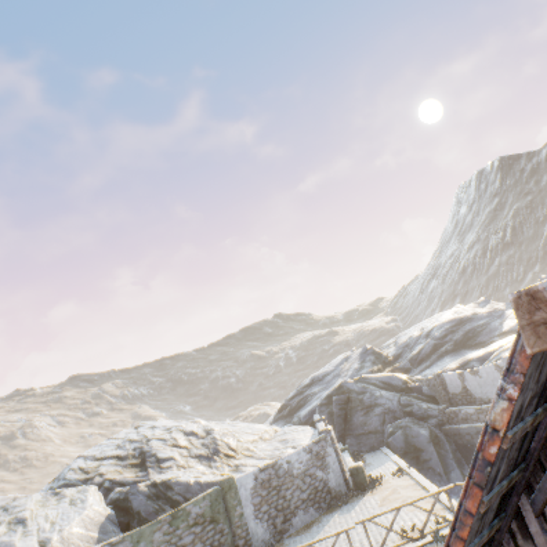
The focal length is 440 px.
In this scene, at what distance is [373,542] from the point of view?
16.3m

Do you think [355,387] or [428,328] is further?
[428,328]

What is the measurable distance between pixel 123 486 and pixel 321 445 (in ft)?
34.2

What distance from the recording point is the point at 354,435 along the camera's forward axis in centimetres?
3217

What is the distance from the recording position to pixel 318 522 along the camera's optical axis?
20604 mm

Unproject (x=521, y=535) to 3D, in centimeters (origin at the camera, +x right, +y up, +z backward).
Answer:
(180, -188, -328)

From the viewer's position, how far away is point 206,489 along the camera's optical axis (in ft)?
70.5

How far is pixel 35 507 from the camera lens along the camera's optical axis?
2047cm

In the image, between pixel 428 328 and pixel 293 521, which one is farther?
pixel 428 328

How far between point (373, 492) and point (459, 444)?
31.8ft

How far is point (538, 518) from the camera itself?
3.15 metres

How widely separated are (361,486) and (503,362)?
1082 centimetres

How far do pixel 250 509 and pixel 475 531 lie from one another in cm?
1908

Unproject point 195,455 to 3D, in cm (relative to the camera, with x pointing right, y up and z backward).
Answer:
(-447, -1063, -2773)

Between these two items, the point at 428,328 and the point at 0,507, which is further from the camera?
the point at 428,328

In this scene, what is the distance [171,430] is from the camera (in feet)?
102

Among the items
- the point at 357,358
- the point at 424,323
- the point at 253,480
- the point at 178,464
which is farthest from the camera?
the point at 424,323

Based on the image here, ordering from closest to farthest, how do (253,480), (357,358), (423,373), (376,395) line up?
1. (253,480)
2. (376,395)
3. (423,373)
4. (357,358)

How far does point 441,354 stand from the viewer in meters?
39.0

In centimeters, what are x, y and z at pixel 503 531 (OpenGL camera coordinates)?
(170, -188, -335)

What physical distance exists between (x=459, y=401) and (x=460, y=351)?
10112mm

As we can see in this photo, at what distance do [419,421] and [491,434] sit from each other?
30.2 meters

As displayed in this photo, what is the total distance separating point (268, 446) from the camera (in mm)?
30105
